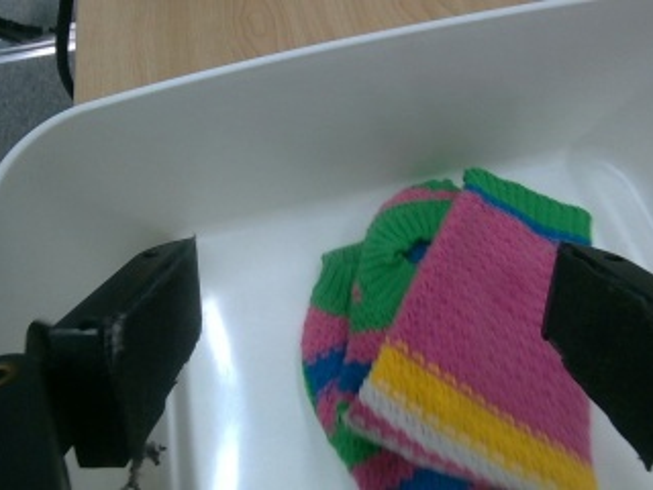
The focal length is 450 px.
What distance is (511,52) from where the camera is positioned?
171 millimetres

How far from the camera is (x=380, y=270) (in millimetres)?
193

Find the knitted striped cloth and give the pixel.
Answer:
(468,337)

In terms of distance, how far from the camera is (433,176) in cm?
23.6

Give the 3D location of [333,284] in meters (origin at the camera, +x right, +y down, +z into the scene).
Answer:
(0.003, 0.018, 0.202)

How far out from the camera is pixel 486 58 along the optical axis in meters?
0.171

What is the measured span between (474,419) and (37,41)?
59.36 inches

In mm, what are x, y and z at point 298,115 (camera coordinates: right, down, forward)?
(-11, -51, 176)

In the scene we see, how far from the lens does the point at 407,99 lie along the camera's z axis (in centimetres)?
18.2

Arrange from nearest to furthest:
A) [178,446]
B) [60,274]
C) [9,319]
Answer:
1. [9,319]
2. [60,274]
3. [178,446]

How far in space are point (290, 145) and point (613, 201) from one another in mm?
166

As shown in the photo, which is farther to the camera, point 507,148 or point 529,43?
point 507,148

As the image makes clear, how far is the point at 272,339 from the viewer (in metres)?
0.209

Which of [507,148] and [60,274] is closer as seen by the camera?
[60,274]

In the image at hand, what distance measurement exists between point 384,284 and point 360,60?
9.0cm

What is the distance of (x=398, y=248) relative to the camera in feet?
0.647

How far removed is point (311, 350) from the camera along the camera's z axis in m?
0.191
